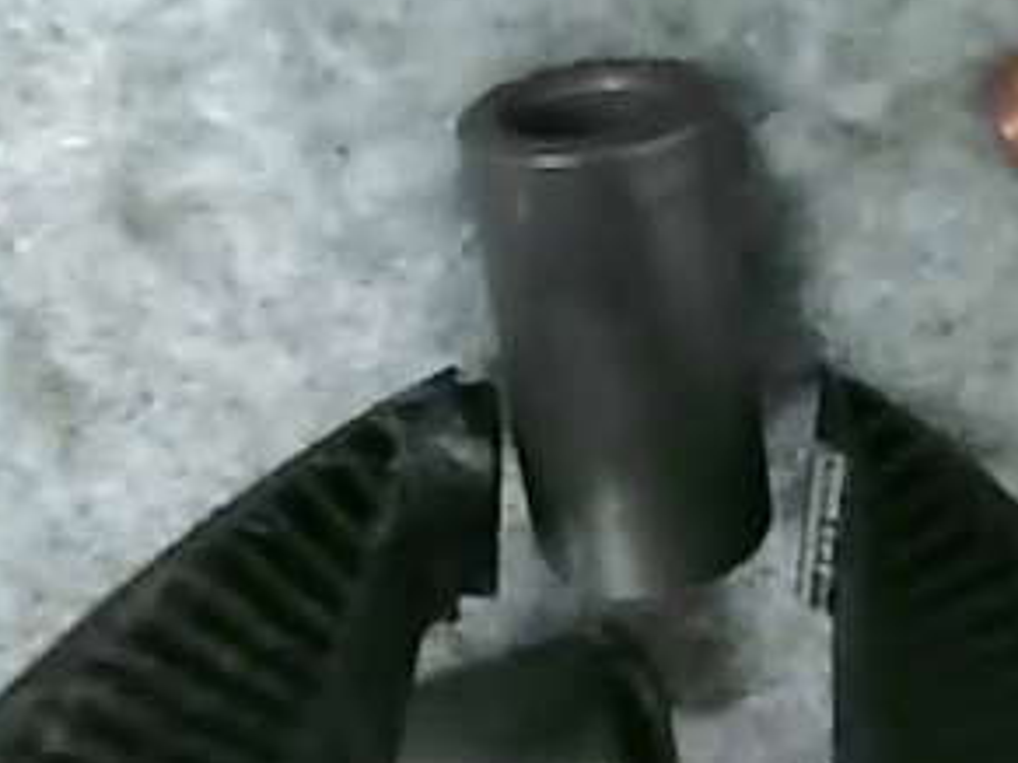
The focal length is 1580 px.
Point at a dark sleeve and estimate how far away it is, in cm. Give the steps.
Pixel: (613, 309)
Edge pixels: (590, 61), (692, 590)
Apparent size = sqrt((692 - 590)^2 + (590 - 61)^2) = 539 px
True size: about 4.0 cm
Distance from the camera = focal length * true size / apparent size = 1580 * 4.0 / 539 = 11.7 cm
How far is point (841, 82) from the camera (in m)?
0.116
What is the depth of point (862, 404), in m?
0.124
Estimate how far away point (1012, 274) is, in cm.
11.8
